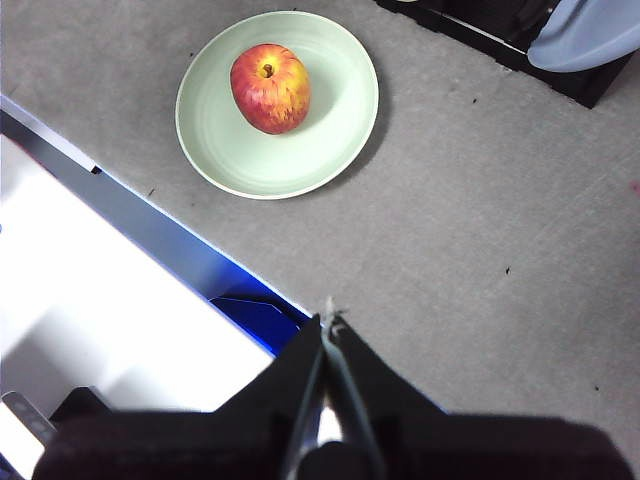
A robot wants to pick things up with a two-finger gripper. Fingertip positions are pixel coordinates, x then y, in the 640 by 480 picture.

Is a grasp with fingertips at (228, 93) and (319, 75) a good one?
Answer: Yes

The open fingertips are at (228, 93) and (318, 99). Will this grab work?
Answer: Yes

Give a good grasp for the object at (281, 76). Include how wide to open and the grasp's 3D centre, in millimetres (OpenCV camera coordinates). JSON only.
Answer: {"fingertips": [[229, 113], [317, 72]], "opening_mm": 90, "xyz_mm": [-50, -135, 419]}

